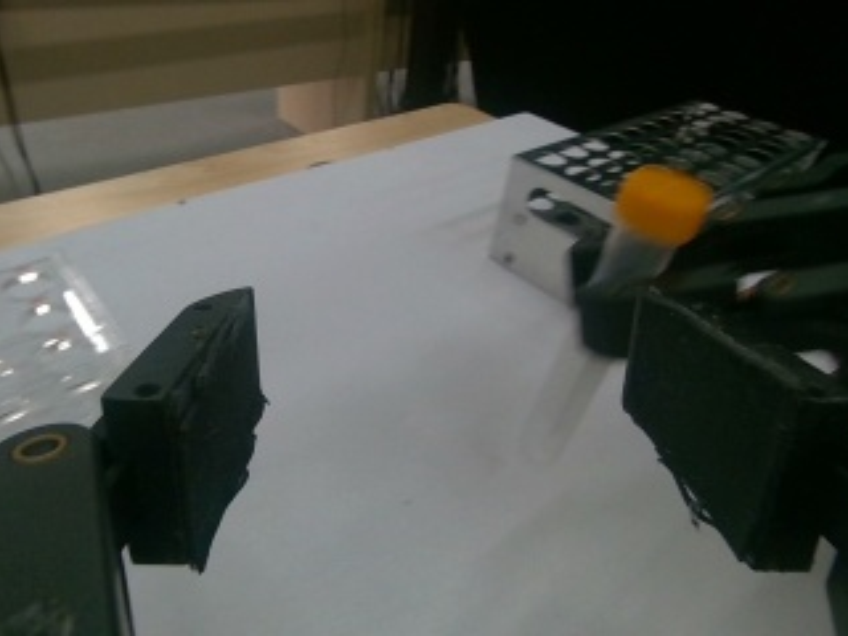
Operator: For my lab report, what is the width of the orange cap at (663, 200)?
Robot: ~21 mm
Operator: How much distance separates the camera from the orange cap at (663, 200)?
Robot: ~140 mm
